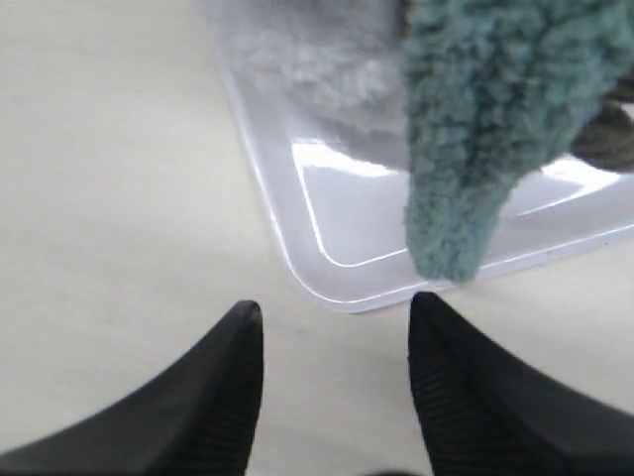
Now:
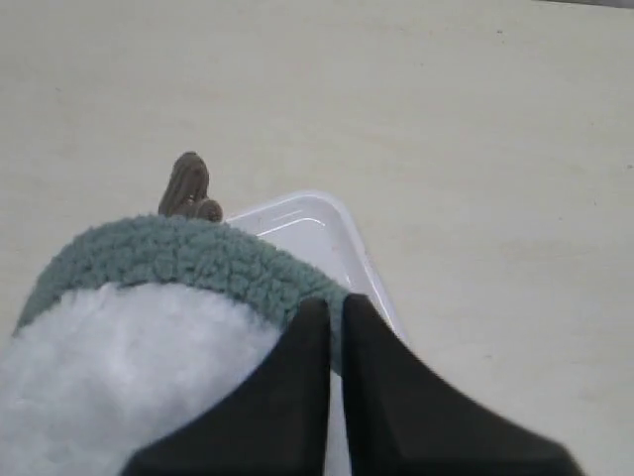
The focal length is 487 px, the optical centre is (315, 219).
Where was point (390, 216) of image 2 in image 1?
out of view
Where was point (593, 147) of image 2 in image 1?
out of view
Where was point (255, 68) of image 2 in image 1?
out of view
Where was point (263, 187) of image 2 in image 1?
out of view
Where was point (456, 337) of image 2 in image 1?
out of view
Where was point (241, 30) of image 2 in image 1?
out of view
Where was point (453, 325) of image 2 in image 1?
out of view
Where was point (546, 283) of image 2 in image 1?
out of view
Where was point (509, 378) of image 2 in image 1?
out of view
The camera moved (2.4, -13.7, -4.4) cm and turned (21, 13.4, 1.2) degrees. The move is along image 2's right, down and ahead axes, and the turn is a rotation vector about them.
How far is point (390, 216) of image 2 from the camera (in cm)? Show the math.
In image 1: out of view, so can't triangulate
Depth: about 34.8 cm
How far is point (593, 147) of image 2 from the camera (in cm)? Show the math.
In image 1: out of view, so can't triangulate
Depth: about 37.1 cm
